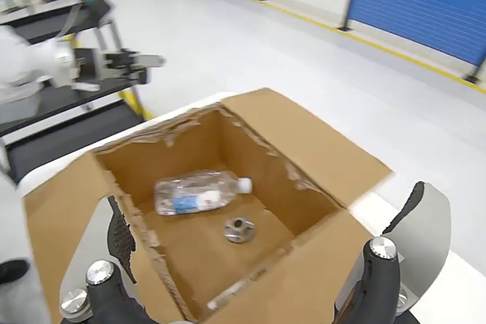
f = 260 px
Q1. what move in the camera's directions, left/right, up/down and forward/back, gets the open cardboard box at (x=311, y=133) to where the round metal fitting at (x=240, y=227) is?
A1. left 124 millimetres, down 165 millimetres, forward 33 millimetres

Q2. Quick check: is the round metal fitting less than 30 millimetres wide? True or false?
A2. false

